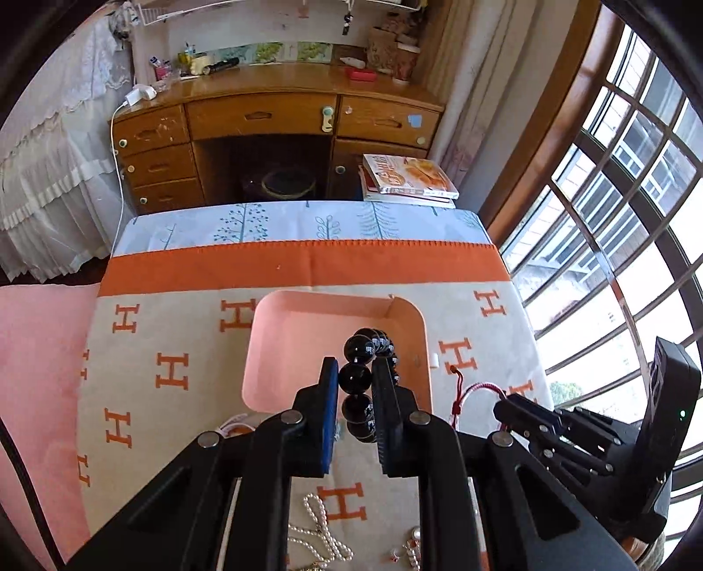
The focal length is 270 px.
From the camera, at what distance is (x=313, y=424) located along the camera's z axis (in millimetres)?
79

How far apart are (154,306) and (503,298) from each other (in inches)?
20.00

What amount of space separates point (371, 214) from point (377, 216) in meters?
0.011

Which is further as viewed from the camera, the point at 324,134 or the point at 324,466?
the point at 324,134

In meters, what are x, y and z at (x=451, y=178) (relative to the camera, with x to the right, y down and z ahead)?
(0.387, -0.454, 0.902)

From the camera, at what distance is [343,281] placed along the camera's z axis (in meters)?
0.351

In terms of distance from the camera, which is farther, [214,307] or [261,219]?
[261,219]

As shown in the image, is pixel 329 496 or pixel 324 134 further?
pixel 324 134

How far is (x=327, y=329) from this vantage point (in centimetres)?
31.0

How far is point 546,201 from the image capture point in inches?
26.44

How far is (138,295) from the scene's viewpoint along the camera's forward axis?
0.967 feet

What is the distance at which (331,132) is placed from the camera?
0.763 metres

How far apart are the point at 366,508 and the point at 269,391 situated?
0.533 ft

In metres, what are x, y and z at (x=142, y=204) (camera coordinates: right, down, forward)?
(-0.883, -0.399, 0.847)

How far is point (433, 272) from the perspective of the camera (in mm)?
379

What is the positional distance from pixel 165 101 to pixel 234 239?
72.0 centimetres

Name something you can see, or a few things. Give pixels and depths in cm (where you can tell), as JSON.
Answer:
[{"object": "blanket", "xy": [176, 417], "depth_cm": 23.2}, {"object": "pink open box", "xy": [286, 347], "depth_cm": 29.3}, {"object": "black bead bracelet", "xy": [355, 378]}, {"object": "red cord", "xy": [477, 387]}, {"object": "window", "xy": [637, 220]}, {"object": "wooden desk", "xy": [273, 123], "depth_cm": 70.9}]

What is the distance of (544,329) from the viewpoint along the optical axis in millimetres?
659
